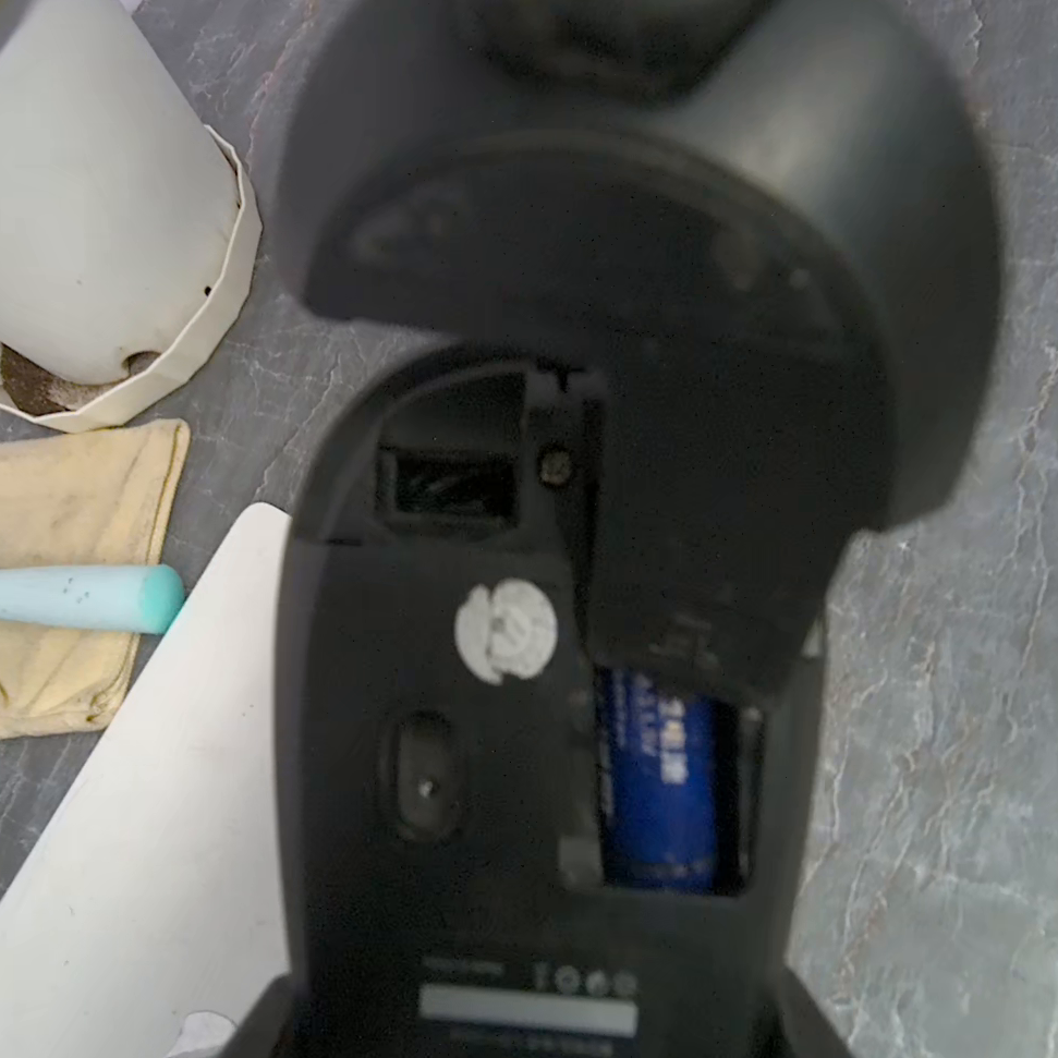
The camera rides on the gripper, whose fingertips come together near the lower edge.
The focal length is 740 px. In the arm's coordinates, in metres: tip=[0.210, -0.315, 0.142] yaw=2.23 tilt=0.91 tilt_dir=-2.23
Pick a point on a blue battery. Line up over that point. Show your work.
Blue battery: pixel (680, 832)
Where the gripper would land: (512, 1014)
Gap right in the picture ~ 0.026 m
Gap up in the picture ~ 0.018 m
Picture right, in the arm's axes = (cos(yaw), sin(yaw)) = (cos(2.23), sin(2.23)) = (-0.612, 0.790)
Picture up, in the arm's axes = (-sin(yaw), cos(yaw)) = (-0.790, -0.612)
Move = gap right * picture right + gap up * picture up = 0.026 * (-0.612, 0.790) + 0.018 * (-0.790, -0.612) = (-0.030, 0.010) m
New position = tip + move = (0.210, -0.315) + (-0.030, 0.010) = (0.180, -0.305) m
Length of the move = sqrt((-0.030)**2 + 0.010**2) = 0.032 m
Lined up before the move (within 0.02 m)? 0.032 >= 0.02, so no
